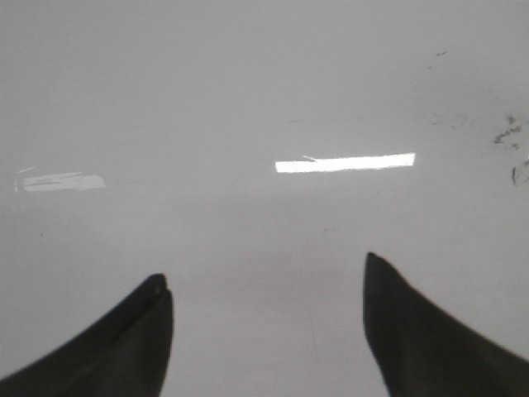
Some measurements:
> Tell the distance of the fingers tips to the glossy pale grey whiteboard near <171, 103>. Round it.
approx. 30 cm
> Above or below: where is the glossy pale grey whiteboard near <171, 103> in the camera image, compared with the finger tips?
above
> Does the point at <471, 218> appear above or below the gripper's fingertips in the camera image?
above
